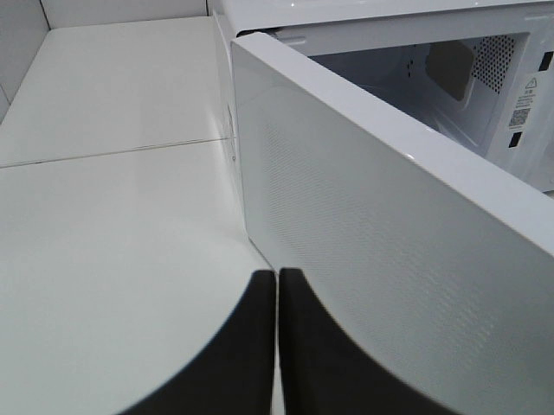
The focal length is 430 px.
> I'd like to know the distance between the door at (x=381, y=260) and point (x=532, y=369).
3.6 inches
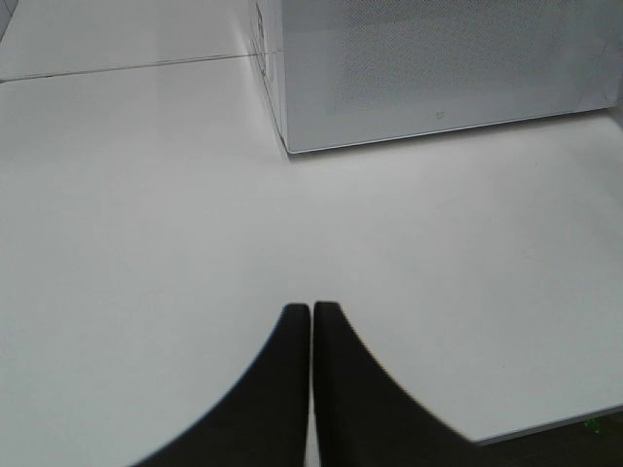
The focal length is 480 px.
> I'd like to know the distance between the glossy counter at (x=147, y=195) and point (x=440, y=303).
11.9 inches
